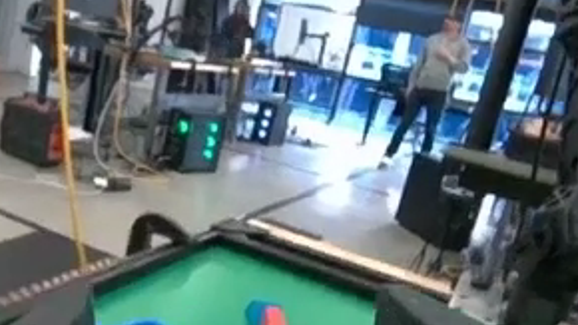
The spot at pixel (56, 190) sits 3.7m from the camera.
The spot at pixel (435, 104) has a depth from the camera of 5.2m.
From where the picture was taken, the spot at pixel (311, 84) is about 5.6m away.
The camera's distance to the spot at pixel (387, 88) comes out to 5.3m.
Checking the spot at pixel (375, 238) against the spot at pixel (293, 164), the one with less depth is the spot at pixel (375, 238).
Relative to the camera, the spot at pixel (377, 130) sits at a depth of 5.5m.
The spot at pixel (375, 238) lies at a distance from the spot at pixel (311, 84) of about 1.9m.
